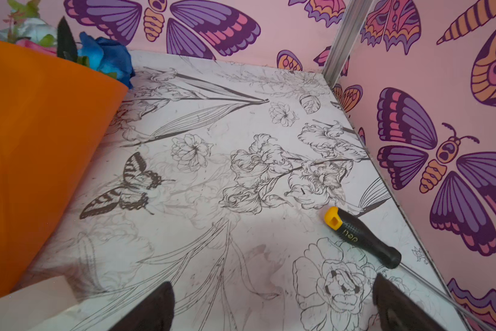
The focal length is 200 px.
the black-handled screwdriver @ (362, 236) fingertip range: 17.4 centimetres
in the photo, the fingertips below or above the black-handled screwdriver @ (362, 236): below
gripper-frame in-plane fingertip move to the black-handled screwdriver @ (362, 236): 10.4 centimetres to the right, 7.6 centimetres down
